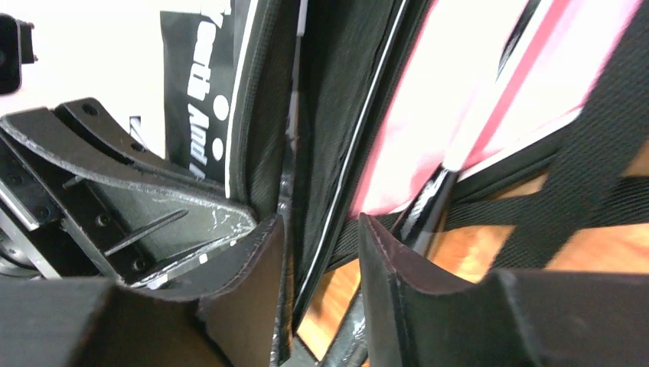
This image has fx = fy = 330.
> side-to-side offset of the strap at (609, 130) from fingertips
9.7 centimetres to the right
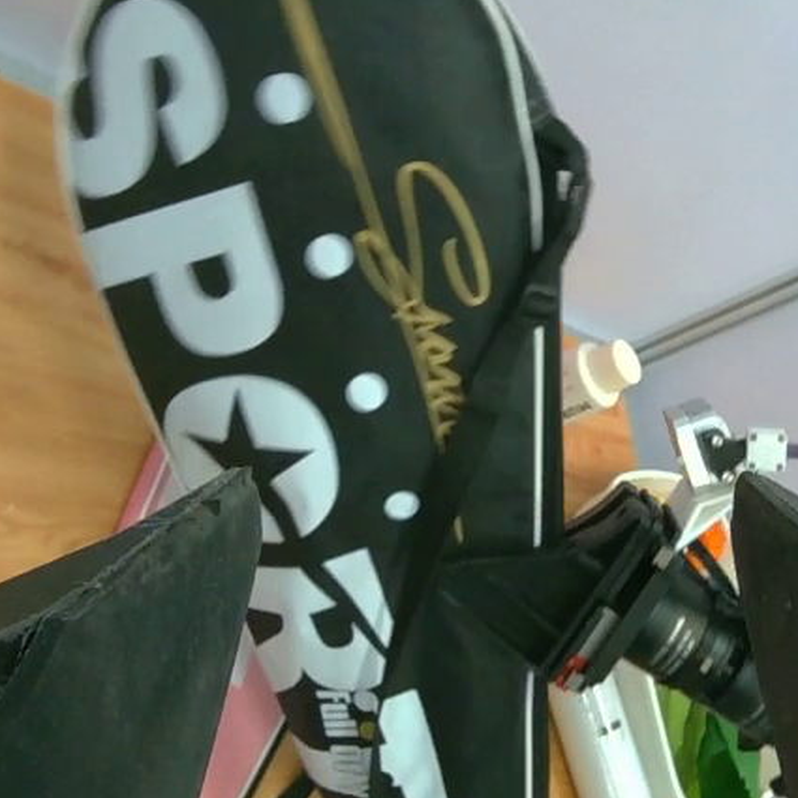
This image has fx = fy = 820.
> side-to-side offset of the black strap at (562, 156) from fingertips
2.8 centimetres to the right
